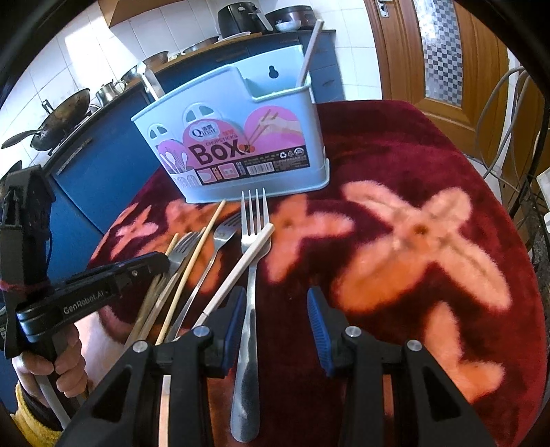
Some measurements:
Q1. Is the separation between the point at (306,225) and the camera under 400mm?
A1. yes

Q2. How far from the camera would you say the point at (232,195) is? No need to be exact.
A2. I'd estimate 23cm.

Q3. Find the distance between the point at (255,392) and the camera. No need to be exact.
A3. It's roughly 10cm from the lens.

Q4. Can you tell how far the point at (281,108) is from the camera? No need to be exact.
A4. 15cm, roughly.

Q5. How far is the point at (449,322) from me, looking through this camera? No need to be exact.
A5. 9cm from the camera.

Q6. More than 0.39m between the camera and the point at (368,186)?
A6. no

